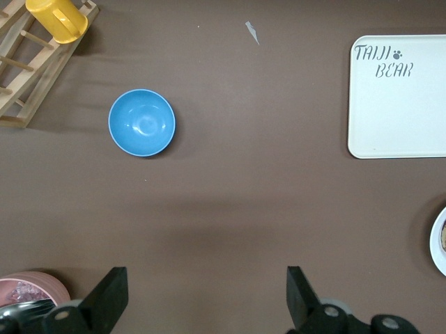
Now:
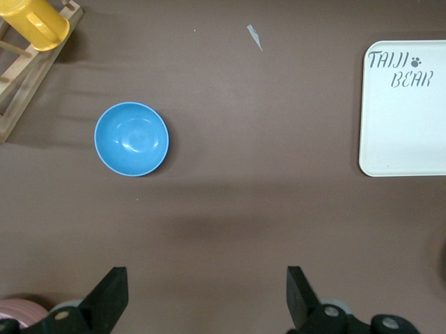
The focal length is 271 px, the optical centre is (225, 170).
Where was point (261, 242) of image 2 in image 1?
[259, 220]
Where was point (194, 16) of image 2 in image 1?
[197, 14]
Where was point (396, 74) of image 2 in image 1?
[380, 66]
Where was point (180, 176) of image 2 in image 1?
[184, 158]
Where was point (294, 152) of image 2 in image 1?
[288, 136]
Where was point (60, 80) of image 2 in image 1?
[77, 71]
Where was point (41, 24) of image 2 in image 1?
[65, 19]
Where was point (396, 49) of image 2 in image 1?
[379, 43]
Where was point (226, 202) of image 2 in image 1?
[227, 182]
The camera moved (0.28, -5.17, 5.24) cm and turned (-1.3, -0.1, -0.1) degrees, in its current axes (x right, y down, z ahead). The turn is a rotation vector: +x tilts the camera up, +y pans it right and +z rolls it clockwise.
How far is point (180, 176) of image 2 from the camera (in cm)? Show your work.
Same point in image 1: (184, 158)
Lens distortion: small
Without the rotation = (184, 158) rotated by (1.3, 0.1, 0.1) degrees = (184, 152)
Shift in y = 152 − 176 = -24 px
Pixels from centre = 152 − 170 = -18 px
Depth = (focal length × move down − pixels from centre × move ahead) ÷ shift = (271 × (-5.17) − (-18) × 5.24) ÷ (-24) = (-1401.07 − (-94.32)) ÷ (-24) = -1306.75 ÷ (-24) = 54.4 cm
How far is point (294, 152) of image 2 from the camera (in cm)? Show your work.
Same point in image 1: (288, 136)
Lens distortion: small
Without the rotation = (288, 136) rotated by (1.3, 0.1, 0.1) degrees = (289, 130)
Shift in y = 130 − 152 = -22 px
Pixels from centre = 130 − 170 = -40 px
Depth = (focal length × move down − pixels from centre × move ahead) ÷ shift = (271 × (-5.17) − (-40) × 5.24) ÷ (-22) = (-1401.07 − (-209.6)) ÷ (-22) = -1191.47 ÷ (-22) = 54.2 cm
